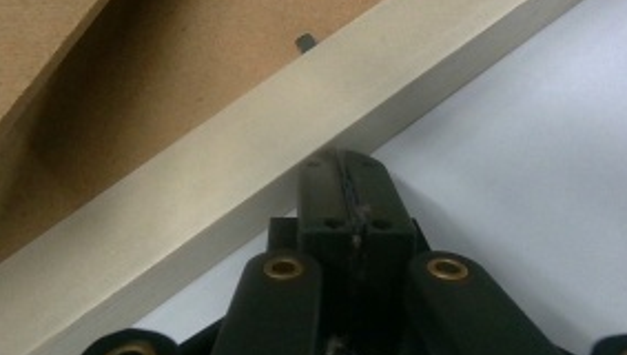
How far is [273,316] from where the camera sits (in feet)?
0.206

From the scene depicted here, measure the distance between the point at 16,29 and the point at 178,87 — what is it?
0.179ft

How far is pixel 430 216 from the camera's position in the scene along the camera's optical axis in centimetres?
13.7

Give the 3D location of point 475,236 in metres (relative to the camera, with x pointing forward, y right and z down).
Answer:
(0.131, 0.043, 0.016)

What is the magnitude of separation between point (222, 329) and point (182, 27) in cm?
15.1

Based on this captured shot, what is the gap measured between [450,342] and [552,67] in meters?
0.115

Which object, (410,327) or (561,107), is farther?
(561,107)

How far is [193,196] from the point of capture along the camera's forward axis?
12.0cm

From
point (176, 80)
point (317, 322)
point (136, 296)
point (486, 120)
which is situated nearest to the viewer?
point (317, 322)

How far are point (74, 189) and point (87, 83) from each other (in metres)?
0.046

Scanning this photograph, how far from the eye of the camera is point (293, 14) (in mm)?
175

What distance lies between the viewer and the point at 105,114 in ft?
0.563

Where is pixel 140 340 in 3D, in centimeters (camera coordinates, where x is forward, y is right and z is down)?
(6.0, -2.2, 2.1)

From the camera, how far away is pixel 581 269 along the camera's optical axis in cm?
12.8

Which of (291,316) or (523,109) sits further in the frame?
(523,109)

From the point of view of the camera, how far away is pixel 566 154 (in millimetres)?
141

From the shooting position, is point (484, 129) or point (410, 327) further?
point (484, 129)

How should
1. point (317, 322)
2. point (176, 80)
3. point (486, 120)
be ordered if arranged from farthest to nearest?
point (176, 80), point (486, 120), point (317, 322)

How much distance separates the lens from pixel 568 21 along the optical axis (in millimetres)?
154

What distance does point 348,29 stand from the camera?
0.147 meters

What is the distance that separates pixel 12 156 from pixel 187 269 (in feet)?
0.320

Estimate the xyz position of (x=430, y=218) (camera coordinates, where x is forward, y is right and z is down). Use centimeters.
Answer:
(13.6, 3.2, 1.1)

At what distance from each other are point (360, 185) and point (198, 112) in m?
0.091
